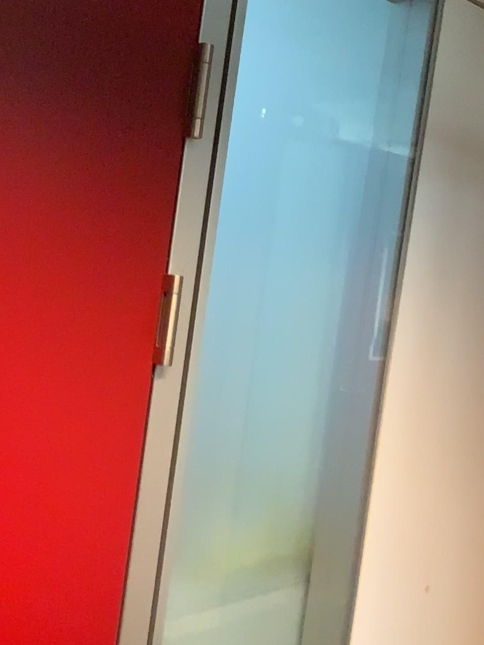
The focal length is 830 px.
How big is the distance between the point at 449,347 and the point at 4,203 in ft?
3.20

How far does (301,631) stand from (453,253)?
757 millimetres

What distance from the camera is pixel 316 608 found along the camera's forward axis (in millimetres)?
1551

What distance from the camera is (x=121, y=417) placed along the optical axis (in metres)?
1.08

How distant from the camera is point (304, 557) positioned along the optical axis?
62.5 inches

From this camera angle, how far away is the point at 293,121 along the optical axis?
1.36 meters

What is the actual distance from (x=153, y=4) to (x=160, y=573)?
764mm

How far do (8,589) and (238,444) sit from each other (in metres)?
0.49

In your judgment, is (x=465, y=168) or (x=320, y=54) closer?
(x=320, y=54)

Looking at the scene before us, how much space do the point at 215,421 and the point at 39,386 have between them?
42cm

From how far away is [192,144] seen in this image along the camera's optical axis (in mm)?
1079

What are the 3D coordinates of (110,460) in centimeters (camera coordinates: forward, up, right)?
(108, -18, -17)

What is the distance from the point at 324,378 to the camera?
1.56m

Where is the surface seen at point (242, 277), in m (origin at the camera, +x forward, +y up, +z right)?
(1.32, 0.07, 0.00)

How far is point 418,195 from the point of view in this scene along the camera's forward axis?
1.48 meters

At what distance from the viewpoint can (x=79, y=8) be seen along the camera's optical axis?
0.93m

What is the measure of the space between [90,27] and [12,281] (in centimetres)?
31

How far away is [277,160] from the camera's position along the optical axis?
53.0 inches

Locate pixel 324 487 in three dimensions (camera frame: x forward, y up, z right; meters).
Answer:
(1.55, -0.30, 0.15)
